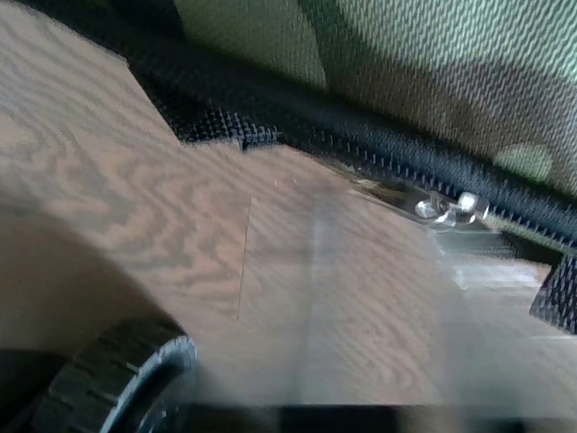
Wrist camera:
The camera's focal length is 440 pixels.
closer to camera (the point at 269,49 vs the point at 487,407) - The point at 269,49.
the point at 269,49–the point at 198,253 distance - 29.8 cm.
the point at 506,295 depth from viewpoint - 26.5 cm.
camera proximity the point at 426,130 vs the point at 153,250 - The point at 426,130.
